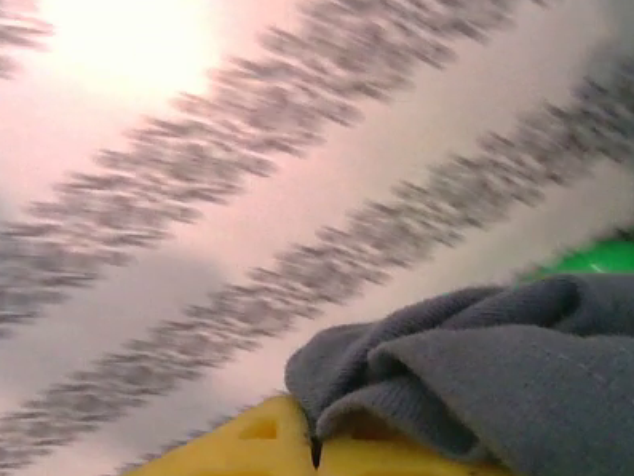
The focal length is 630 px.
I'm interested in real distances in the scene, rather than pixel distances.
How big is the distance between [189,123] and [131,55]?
0.050 meters

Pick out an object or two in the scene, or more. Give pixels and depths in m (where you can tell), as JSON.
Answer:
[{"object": "t-shirt", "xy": [602, 384]}, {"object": "green basket", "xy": [610, 259], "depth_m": 0.437}]

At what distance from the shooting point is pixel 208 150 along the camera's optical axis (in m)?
0.358

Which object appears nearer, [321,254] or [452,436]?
[452,436]

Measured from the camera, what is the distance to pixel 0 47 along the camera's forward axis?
0.979 ft

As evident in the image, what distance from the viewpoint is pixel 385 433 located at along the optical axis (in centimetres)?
8.0

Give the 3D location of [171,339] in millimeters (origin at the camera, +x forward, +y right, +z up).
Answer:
(480, -110, -76)

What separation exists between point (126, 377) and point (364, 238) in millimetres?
231

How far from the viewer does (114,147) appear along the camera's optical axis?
349mm

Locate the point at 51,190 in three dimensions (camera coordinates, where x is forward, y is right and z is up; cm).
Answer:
(36.6, -15.5, 2.8)

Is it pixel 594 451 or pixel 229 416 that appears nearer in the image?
pixel 594 451

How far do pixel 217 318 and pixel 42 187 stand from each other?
0.531 ft

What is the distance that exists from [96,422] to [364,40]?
1.342ft

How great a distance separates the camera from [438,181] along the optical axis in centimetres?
39.4

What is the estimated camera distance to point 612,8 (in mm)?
321

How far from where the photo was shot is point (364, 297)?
468mm

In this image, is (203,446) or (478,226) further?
(478,226)

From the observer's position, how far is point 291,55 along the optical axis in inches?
12.61
